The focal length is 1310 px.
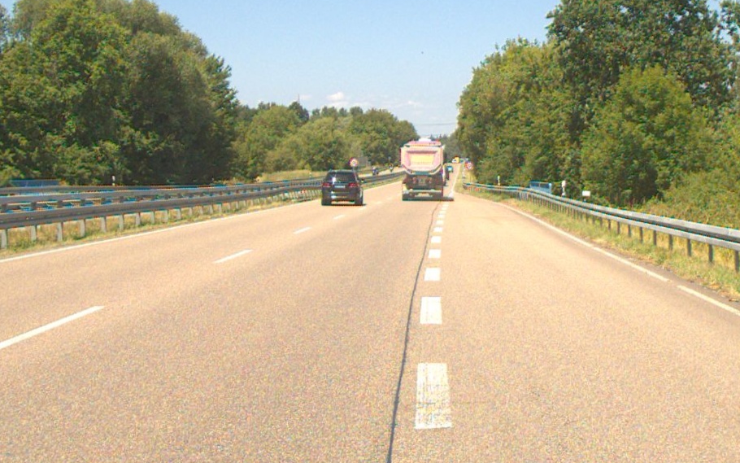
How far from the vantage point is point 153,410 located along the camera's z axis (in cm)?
861

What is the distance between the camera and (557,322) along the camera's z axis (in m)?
14.0

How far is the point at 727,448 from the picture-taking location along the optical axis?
7.56m

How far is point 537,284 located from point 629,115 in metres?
33.2

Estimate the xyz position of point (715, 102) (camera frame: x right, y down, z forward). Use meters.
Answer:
(15.25, -5.39, 57.40)

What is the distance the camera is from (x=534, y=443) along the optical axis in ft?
25.2

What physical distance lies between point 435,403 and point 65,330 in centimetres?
532

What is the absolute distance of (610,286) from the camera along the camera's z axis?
18.8m

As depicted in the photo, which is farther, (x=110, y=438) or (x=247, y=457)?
(x=110, y=438)

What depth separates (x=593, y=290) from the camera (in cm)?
1811

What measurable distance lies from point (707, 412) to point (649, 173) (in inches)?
1667

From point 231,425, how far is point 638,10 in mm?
50834

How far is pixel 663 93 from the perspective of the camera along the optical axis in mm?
50261

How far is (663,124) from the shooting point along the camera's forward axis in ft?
162

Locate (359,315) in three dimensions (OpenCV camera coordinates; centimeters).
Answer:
(-11, 88, 1460)

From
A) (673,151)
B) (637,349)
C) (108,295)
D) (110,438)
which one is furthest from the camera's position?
(673,151)

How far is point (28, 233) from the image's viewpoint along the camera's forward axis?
31401mm

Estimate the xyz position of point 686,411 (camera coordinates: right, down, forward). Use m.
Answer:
(2.11, 1.14, 8.73)

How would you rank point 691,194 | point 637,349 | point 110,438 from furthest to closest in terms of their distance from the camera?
point 691,194
point 637,349
point 110,438

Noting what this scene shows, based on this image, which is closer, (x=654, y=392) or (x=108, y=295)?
(x=654, y=392)

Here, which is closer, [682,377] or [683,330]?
[682,377]

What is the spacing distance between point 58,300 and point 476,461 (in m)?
9.98

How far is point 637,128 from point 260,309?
1430 inches
